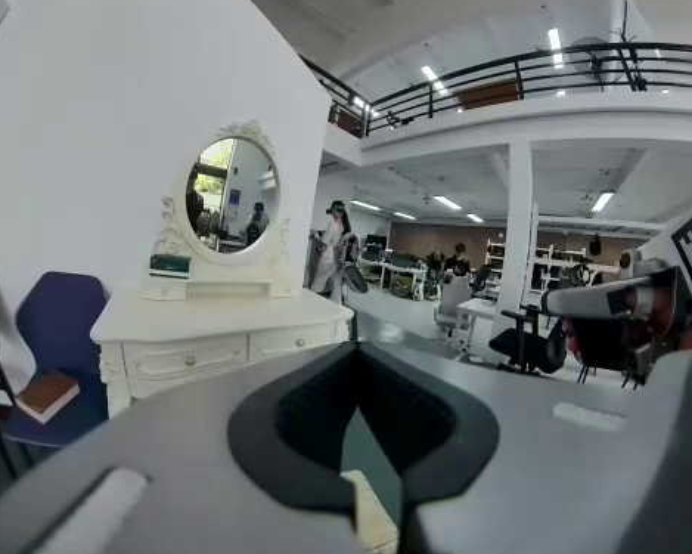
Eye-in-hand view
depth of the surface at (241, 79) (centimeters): 77
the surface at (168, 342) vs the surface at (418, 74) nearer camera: surface at (168, 342)
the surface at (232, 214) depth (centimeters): 96
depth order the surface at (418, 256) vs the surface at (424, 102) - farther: surface at (418, 256)
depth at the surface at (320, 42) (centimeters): 344
